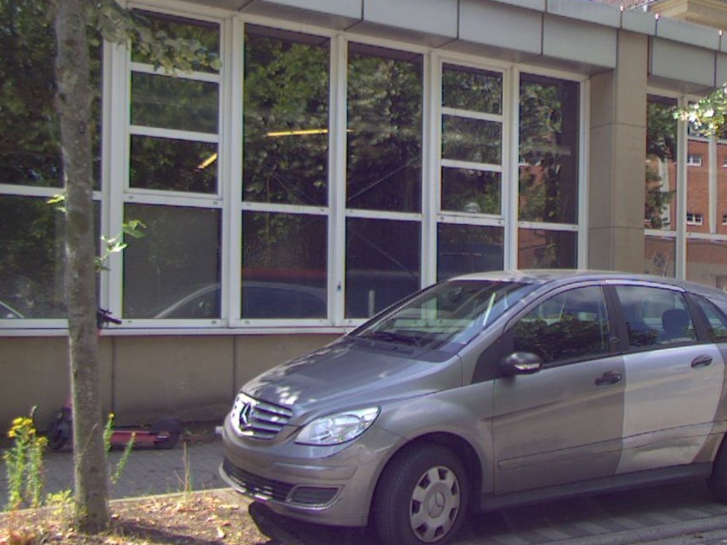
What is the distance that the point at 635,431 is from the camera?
5.62 m

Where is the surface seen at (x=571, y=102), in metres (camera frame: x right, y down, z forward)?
(2.71, -2.12, 11.21)

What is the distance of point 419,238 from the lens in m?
9.98

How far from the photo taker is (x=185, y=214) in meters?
8.81

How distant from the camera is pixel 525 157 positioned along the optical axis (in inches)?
962

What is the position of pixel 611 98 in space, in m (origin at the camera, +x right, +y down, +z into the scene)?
(3.08, -2.07, 10.70)

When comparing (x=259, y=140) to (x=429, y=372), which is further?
(x=259, y=140)

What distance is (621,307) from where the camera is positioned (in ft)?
24.9

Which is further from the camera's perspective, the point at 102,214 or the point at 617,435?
the point at 102,214

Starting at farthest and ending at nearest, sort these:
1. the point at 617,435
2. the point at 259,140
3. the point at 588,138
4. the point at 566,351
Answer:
the point at 259,140 → the point at 588,138 → the point at 566,351 → the point at 617,435

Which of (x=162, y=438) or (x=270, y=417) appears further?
(x=162, y=438)

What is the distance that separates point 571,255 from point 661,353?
5.37 meters

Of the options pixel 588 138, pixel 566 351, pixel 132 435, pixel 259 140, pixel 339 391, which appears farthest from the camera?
pixel 259 140

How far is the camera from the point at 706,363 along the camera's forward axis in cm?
597

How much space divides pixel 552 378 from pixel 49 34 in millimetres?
3471

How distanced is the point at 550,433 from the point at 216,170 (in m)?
4.86

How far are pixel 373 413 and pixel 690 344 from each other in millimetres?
2592

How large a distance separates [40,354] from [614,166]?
22.6ft

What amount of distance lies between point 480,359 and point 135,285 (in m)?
4.51

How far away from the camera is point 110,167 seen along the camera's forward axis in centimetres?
835

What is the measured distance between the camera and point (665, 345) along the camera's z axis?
5.85 meters

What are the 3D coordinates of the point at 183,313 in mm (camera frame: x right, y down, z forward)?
(-1794, 399, 8865)

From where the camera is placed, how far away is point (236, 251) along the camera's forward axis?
905cm
